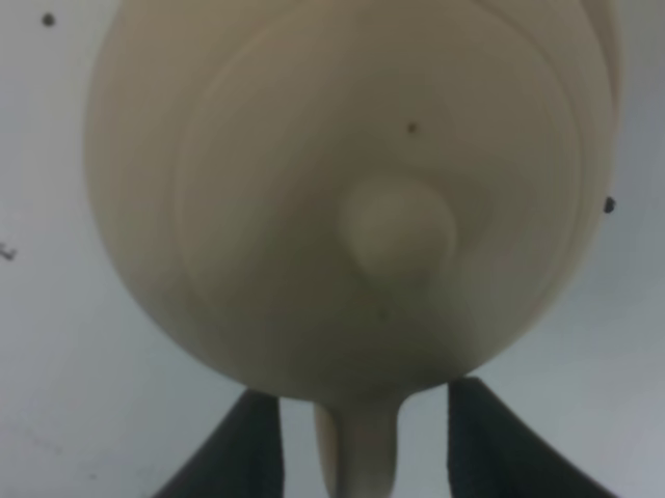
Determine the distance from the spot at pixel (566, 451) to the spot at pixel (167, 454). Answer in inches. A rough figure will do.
5
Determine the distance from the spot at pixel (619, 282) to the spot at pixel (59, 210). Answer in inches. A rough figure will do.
6
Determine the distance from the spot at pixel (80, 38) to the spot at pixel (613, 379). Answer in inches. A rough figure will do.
6
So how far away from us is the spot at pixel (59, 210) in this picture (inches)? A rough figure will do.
6
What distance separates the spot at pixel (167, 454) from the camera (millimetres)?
181
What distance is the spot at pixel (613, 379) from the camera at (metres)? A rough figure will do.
0.18
